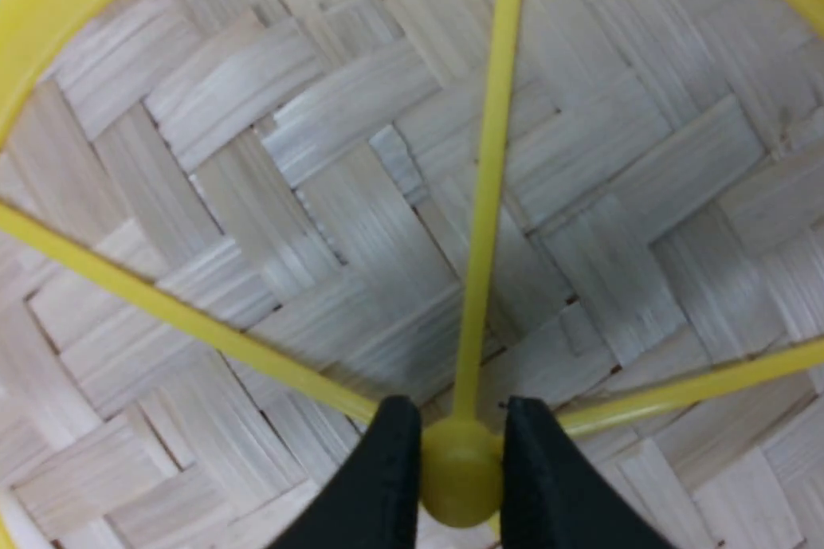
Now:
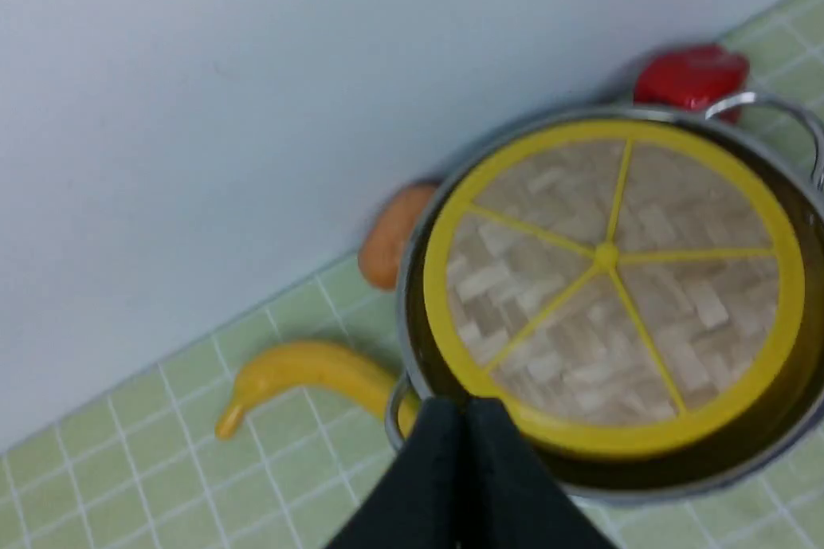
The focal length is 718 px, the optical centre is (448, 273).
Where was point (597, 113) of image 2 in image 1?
out of view
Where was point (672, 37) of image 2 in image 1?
out of view
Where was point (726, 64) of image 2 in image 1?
out of view
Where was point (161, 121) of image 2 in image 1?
out of view
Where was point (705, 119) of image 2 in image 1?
out of view
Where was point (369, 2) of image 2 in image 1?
out of view
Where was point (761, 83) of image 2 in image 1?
out of view
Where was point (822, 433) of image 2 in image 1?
out of view
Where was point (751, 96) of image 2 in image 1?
out of view
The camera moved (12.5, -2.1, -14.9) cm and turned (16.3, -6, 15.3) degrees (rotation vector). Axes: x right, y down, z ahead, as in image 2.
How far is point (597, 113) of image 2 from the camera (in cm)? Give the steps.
Match in image 1: out of view, so can't triangulate
Depth ≈ 49.0 cm
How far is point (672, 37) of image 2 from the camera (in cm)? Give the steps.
Match in image 1: out of view, so can't triangulate
Depth ≈ 54.7 cm
